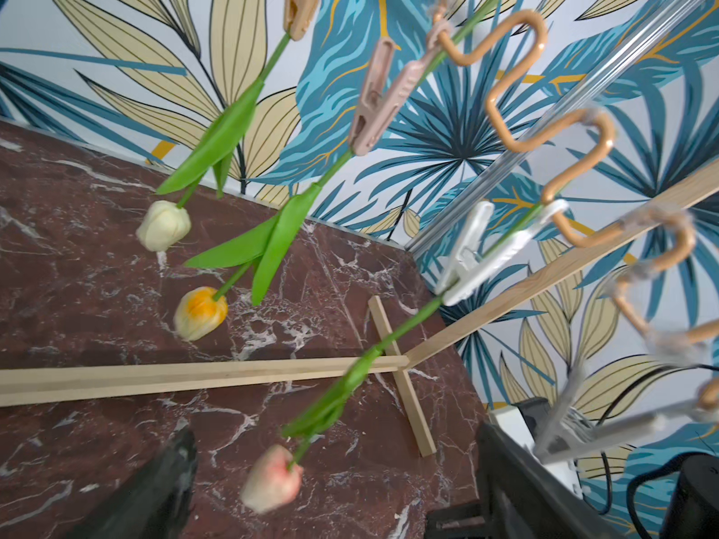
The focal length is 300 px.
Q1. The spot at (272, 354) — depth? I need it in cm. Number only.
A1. 42

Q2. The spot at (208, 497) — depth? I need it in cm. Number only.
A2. 28

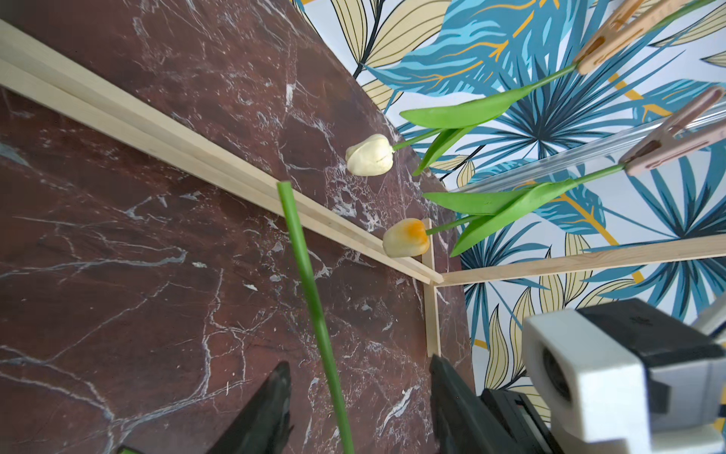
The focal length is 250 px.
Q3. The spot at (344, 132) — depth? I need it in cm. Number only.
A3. 43

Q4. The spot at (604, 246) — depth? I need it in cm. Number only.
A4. 61

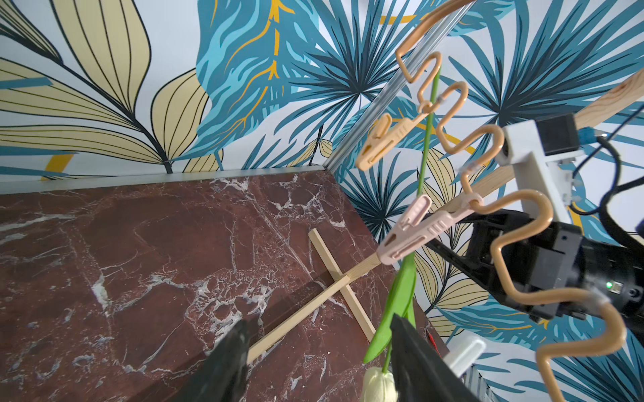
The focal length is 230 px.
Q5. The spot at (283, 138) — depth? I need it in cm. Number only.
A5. 61

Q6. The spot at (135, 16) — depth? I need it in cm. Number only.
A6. 26

